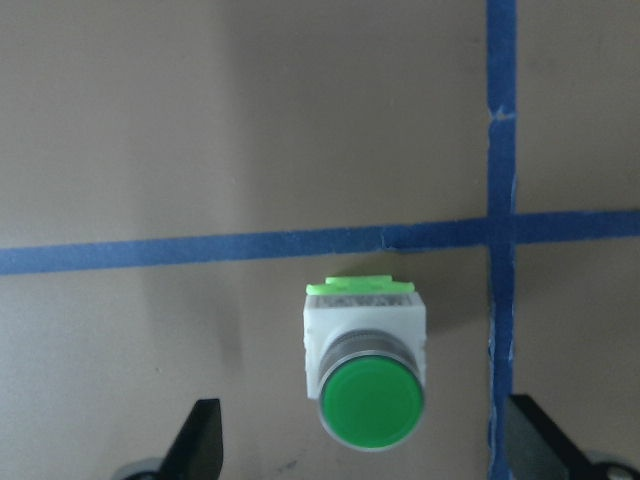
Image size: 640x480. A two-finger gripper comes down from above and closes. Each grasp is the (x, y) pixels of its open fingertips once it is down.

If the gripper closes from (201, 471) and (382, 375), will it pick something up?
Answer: No

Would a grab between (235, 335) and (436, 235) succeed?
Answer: No

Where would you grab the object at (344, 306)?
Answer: [[267, 391], [465, 297]]

